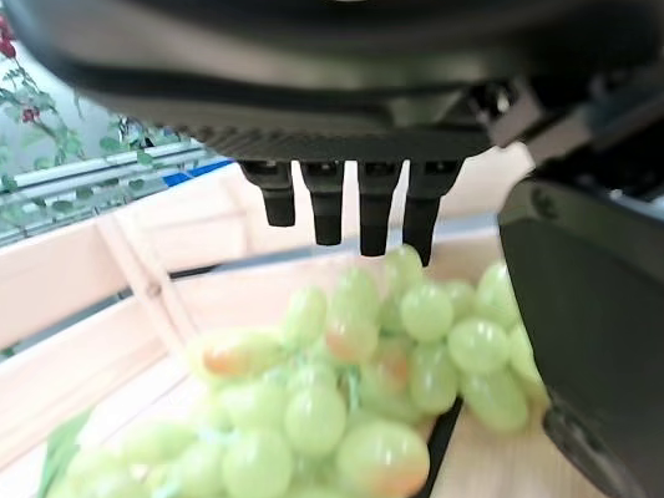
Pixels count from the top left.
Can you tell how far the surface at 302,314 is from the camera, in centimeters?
15cm

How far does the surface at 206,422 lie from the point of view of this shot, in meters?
0.12m

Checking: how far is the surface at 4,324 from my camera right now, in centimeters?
26cm

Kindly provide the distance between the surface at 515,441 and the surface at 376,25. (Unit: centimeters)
15cm

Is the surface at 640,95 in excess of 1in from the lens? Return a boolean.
true

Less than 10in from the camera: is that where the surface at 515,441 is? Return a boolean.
true

